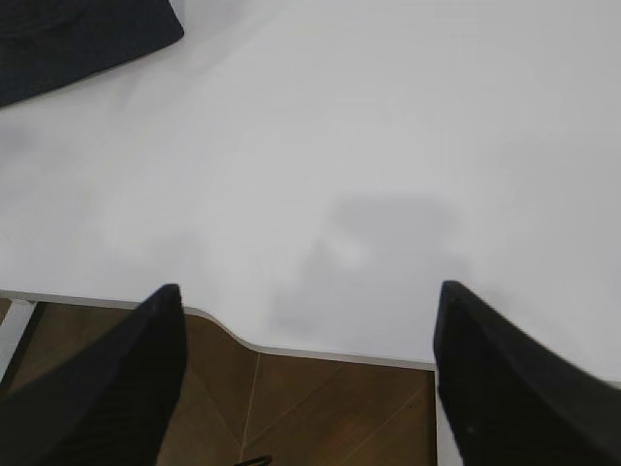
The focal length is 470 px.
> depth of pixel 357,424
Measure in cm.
108.1 cm.
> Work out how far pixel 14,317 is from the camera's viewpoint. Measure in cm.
117.6 cm.
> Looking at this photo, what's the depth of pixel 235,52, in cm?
52.9 cm.
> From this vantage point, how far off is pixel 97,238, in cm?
40.2 cm.
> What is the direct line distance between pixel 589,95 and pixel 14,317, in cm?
128.0 cm.
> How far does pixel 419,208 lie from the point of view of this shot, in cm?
40.8 cm.
